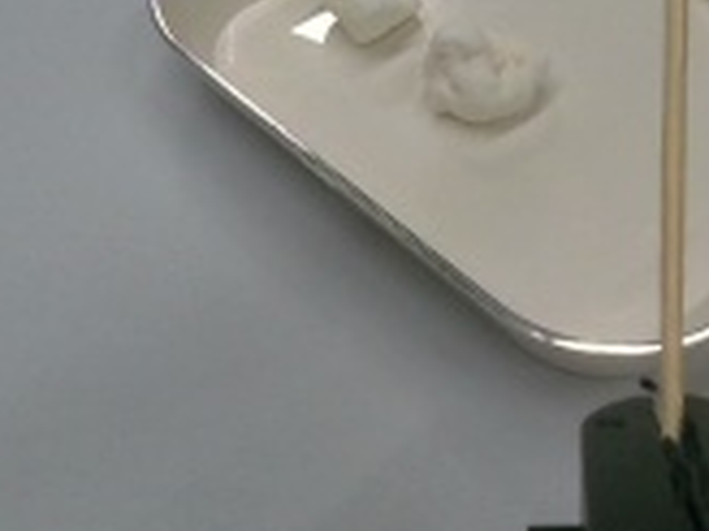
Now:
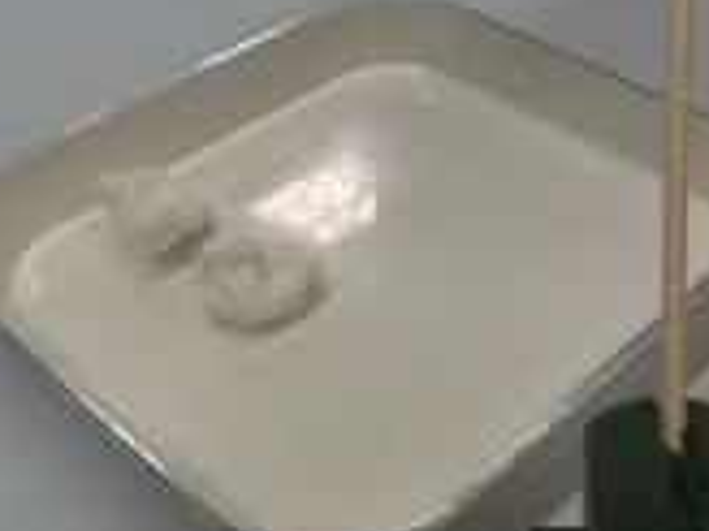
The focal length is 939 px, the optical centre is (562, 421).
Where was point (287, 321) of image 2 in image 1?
[514, 121]
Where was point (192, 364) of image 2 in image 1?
[419, 155]
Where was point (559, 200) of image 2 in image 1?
out of view
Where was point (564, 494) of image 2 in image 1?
out of view
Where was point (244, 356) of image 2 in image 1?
[472, 151]
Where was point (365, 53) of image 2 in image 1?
out of view
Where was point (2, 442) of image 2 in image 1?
[235, 218]
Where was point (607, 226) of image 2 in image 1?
out of view
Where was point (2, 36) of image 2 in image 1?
out of view
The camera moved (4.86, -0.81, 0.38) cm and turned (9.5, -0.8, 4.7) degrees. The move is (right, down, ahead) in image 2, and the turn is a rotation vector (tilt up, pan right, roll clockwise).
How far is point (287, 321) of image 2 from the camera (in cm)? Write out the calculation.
In image 1: (514, 121)
Lens distortion: small
Without the rotation = (514, 121) rotated by (-9.5, 0.8, -4.7) degrees = (511, 290)
Parallax in x = 511 - 287 = 224 px
Pixels from centre = 511 - 562 = -51 px
Depth = (focal length * move right - pixels from centre * move ahead) / parallax = (939 * 4.86 - (-51) * 0.38) / 224 = (4563.54 - (-19.38)) / 224 = 4582.92 / 224 = 20.5 cm
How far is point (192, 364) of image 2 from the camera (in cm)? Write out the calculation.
In image 1: (419, 155)
Lens distortion: small
Without the rotation = (419, 155) rotated by (-9.5, 0.8, -4.7) degrees = (422, 329)
Parallax in x = 422 - 192 = 230 px
Pixels from centre = 422 - 562 = -140 px
Depth = (focal length * move right - pixels from centre * move ahead) / parallax = (939 * 4.86 - (-140) * 0.38) / 230 = (4563.54 - (-53.2)) / 230 = 4616.74 / 230 = 20.1 cm
